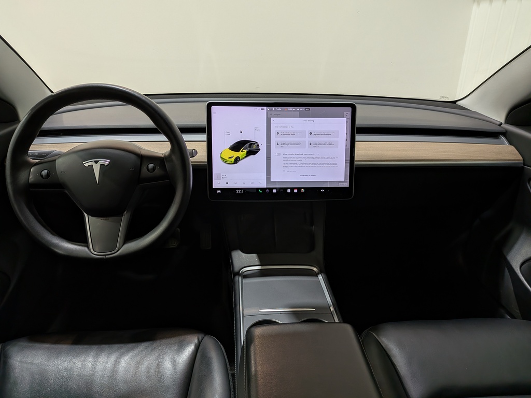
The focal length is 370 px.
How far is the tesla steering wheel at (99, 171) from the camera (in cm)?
78.0
